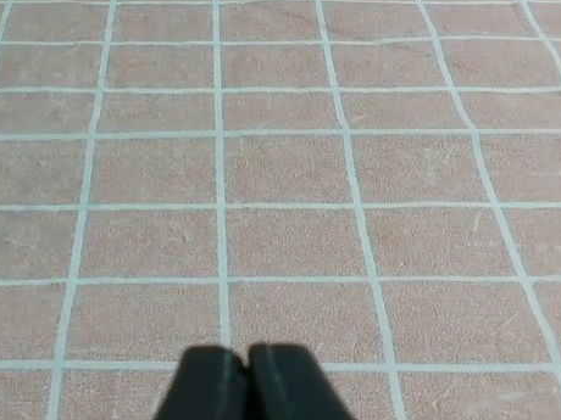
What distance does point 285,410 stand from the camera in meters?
0.10

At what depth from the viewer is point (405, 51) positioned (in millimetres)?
477

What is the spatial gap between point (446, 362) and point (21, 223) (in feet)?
0.48

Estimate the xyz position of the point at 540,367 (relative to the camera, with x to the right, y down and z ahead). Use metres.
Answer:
(0.076, 0.046, 0.334)

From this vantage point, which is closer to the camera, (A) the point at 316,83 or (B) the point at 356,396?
(B) the point at 356,396

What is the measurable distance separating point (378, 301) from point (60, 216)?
11.2 cm

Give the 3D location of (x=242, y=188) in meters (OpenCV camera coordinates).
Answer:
(-0.014, -0.008, 0.394)

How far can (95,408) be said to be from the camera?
31.0cm

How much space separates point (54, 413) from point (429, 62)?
23.7cm

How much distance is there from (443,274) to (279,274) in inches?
2.08

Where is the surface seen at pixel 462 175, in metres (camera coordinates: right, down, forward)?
(0.066, -0.013, 0.408)

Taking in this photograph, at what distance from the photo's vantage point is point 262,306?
0.35 m

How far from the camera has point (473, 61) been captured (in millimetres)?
474

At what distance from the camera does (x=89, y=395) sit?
314 millimetres

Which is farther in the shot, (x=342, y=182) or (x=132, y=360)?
(x=342, y=182)

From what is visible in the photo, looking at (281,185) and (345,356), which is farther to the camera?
(281,185)

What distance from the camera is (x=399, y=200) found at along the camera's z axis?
1.291 feet

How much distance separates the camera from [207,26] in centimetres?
48.7

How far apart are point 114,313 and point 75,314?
1.2 cm

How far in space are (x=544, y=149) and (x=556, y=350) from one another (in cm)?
10.7

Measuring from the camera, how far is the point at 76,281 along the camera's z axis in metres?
0.35
